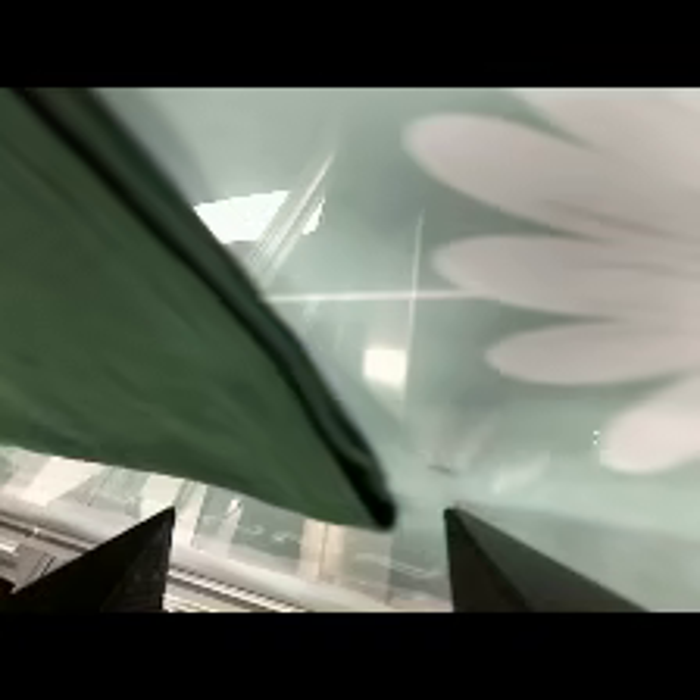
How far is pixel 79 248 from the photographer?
0.180m

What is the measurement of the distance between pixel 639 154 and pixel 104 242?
12.0cm

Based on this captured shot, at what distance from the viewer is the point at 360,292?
0.154 m

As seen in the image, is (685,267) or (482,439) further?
(482,439)

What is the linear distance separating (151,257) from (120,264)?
0.012 meters

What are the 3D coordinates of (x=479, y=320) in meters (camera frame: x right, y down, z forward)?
(0.036, -0.014, 0.147)

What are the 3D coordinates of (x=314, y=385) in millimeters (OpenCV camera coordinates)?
(3, -1, 198)

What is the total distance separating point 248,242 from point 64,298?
7.7cm

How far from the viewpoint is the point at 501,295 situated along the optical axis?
0.138 meters

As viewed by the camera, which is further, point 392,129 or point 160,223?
point 160,223

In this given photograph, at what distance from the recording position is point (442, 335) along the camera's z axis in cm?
15.6

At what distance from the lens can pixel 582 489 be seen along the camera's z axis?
0.615 feet

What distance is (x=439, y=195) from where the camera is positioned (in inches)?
4.85

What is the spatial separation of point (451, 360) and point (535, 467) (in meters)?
0.045

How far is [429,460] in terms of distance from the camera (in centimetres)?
20.9

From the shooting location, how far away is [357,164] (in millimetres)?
124

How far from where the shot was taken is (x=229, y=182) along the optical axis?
0.141 meters

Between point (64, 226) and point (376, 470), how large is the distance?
4.68 inches

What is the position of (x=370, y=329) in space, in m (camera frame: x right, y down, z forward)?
(0.015, -0.014, 0.165)

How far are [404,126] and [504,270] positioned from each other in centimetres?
3.4

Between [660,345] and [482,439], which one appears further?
[482,439]
